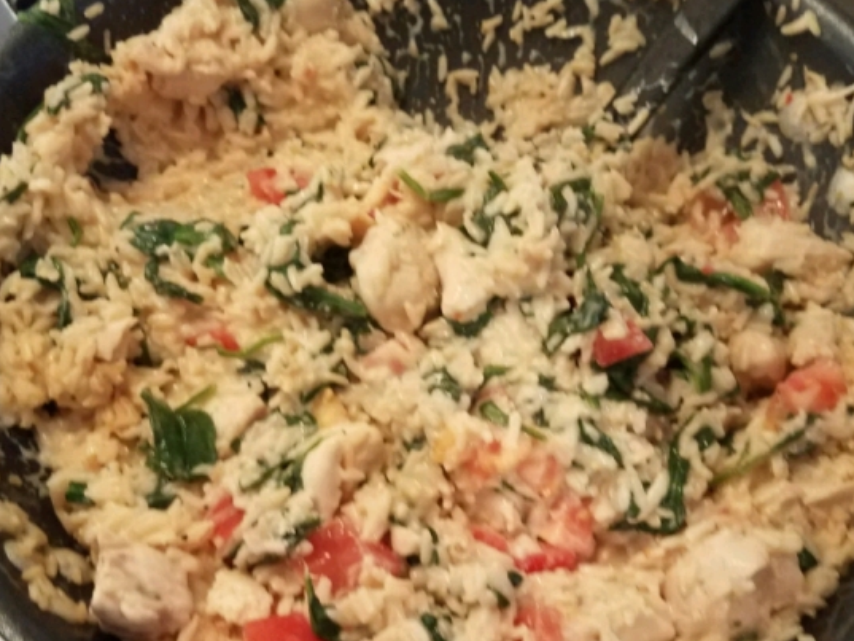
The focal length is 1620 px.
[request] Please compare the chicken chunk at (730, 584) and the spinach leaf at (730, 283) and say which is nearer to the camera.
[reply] The chicken chunk.
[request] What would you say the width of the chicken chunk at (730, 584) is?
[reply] Approx. 1in.
